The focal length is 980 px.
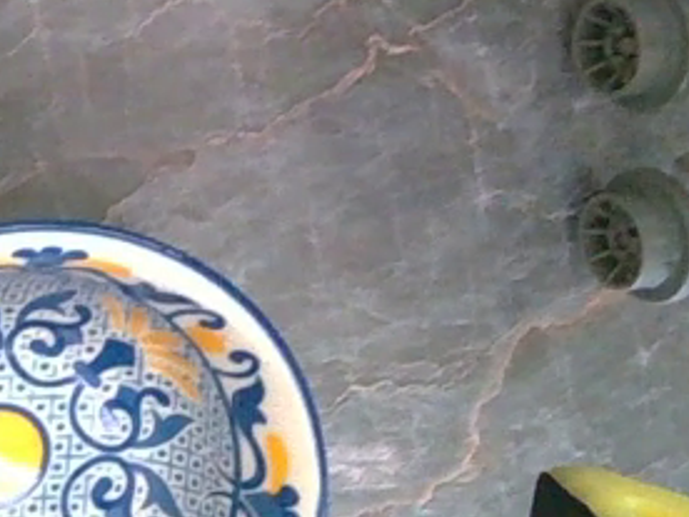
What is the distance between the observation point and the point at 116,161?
22.5 cm

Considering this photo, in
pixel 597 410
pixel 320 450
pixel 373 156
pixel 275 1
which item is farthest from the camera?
pixel 597 410

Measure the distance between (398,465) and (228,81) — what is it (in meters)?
0.118

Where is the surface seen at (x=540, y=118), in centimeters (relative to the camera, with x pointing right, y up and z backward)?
(5.3, 3.9, -27.7)

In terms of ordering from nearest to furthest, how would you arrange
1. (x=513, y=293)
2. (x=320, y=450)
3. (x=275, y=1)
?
(x=320, y=450) → (x=275, y=1) → (x=513, y=293)

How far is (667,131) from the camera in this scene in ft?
0.977

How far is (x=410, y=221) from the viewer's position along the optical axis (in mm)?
265

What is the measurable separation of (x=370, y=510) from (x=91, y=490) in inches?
3.32

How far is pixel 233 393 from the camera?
20.8cm

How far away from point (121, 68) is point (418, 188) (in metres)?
0.087

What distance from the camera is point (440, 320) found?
10.91 inches

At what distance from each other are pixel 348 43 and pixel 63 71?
2.85 inches

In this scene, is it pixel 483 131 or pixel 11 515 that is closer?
pixel 11 515

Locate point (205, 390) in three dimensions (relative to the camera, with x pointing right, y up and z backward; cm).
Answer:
(-3.0, -2.9, -21.6)

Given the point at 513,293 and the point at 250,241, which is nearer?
the point at 250,241

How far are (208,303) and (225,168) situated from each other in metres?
0.058

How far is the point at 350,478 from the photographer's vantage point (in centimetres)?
27.6

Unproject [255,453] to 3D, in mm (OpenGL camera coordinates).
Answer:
(-19, -41, -212)

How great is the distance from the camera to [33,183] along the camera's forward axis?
218 mm

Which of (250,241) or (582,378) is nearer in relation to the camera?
(250,241)

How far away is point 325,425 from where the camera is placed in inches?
10.57

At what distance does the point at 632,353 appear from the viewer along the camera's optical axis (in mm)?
311

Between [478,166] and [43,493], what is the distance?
13.9 cm
